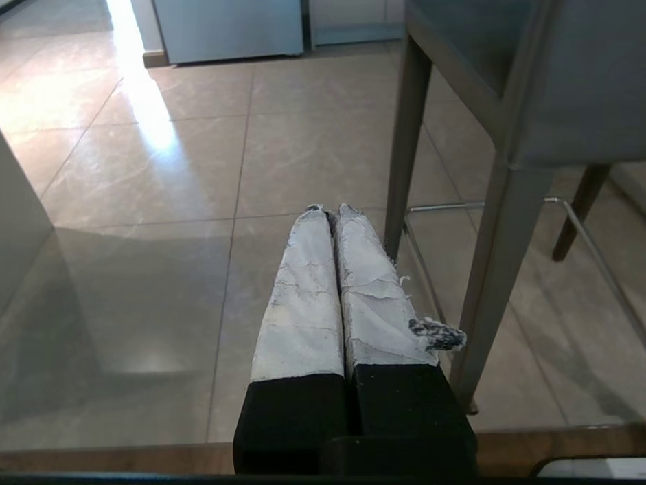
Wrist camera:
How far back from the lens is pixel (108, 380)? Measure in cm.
85.0 cm
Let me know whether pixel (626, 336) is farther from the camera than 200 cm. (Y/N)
N
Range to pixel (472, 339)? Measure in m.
0.543 m
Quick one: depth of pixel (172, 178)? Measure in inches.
53.8 in
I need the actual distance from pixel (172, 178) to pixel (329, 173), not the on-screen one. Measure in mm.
489 mm
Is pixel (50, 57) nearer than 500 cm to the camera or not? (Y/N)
Y
